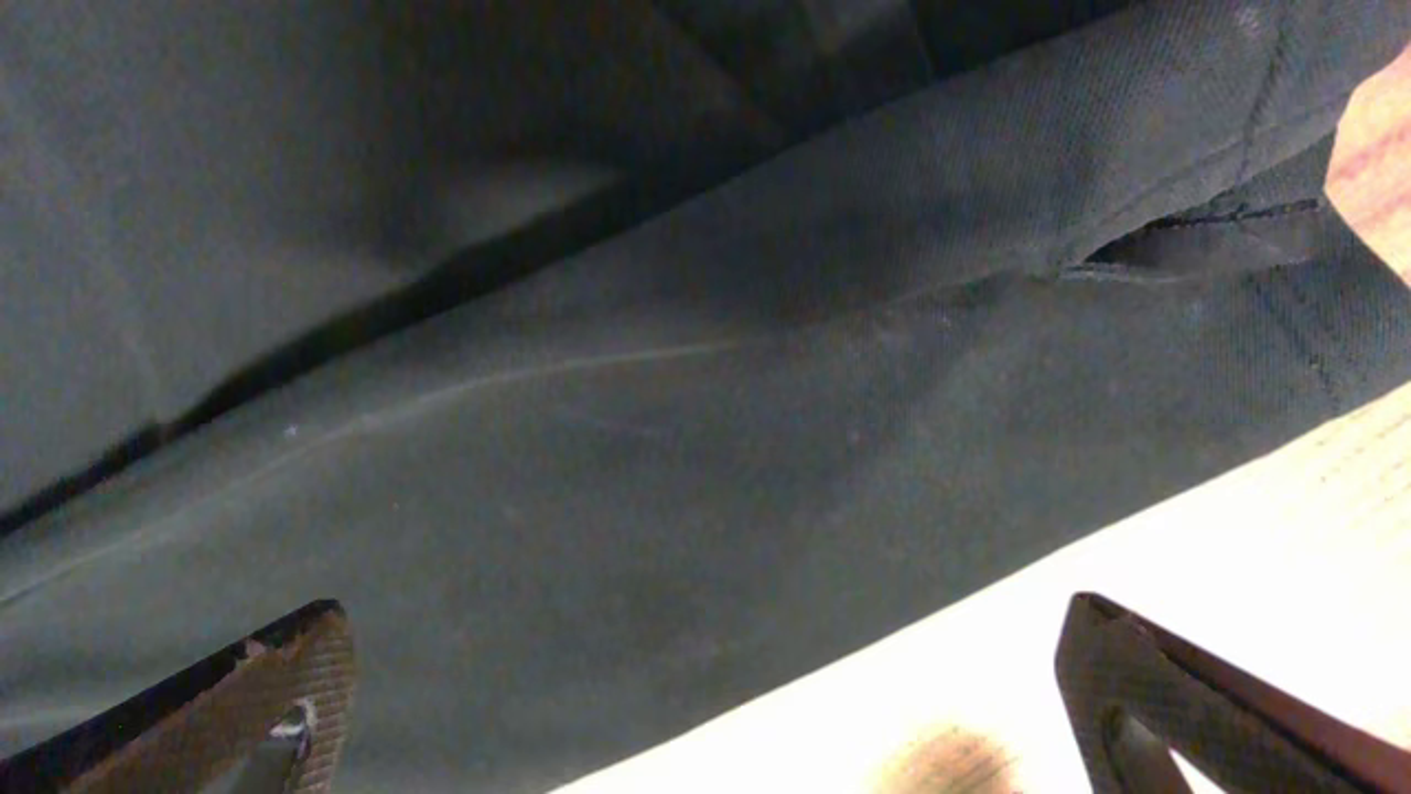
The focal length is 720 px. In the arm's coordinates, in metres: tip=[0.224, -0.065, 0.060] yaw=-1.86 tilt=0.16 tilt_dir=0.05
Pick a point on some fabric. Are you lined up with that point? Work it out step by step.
Fabric: at (658, 475)
Spot straight below the gripper: (717, 456)
Offset right in the image ≈ -0.013 m
Offset up in the image ≈ -0.005 m
Image right, in the arm's axes = (cos(yaw), sin(yaw)) = (cos(-1.86), sin(-1.86)) = (-0.285, -0.958)
Image up, in the arm's axes = (-sin(yaw), cos(yaw)) = (0.958, -0.285)
Move = offset right × image right + offset up × image up = -0.013 × (-0.285, -0.958) + (-0.005) × (0.958, -0.285) = (-0.001, 0.014) m
New position = tip + move = (0.224, -0.065) + (-0.001, 0.014) = (0.223, -0.051) m
Length of the move = √((-0.001)² + 0.014²) = 0.014 m
Lined up (within 0.02 m)? 0.014 < 0.02, so yes
